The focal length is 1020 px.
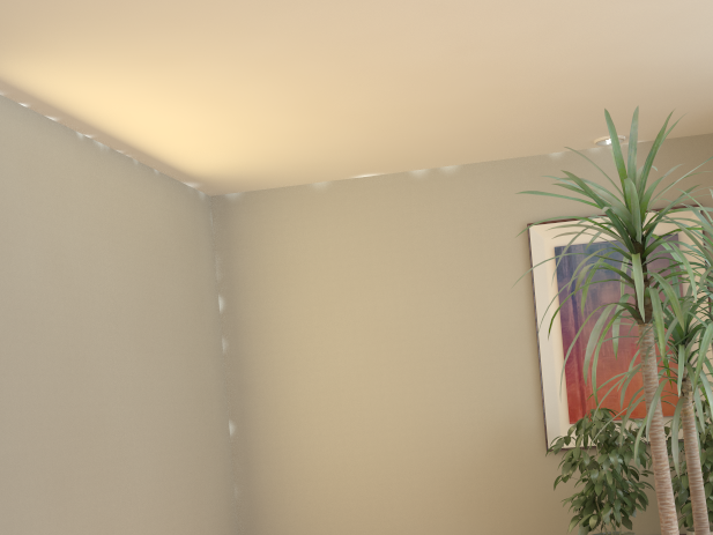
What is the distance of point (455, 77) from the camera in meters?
5.90

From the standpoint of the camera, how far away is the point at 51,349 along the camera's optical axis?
19.0ft

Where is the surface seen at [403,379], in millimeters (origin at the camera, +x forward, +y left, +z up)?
(7923, -369, -875)

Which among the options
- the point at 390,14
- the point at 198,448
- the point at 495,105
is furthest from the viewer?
the point at 198,448

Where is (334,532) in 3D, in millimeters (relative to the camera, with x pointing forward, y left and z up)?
(7915, 179, -2089)

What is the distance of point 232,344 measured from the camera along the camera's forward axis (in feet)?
27.2

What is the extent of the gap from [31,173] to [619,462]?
403 centimetres

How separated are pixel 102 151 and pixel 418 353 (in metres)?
2.78

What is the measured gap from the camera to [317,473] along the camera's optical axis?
801 cm

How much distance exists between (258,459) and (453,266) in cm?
219

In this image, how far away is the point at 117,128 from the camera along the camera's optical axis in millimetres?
6437

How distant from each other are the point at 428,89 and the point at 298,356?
2843 mm

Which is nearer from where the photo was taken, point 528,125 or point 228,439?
point 528,125

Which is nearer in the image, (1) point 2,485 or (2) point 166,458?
(1) point 2,485

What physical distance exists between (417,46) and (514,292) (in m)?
2.91

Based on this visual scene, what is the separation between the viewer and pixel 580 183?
295 cm

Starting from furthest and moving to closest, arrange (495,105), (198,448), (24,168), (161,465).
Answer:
(198,448), (161,465), (495,105), (24,168)

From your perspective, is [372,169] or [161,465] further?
[372,169]

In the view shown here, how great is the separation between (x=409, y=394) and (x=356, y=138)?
2.09m

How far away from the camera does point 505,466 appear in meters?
7.66

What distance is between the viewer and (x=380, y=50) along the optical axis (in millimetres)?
5380

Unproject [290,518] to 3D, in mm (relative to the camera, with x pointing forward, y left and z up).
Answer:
(8011, 530, -1996)

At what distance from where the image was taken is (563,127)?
7.13 meters
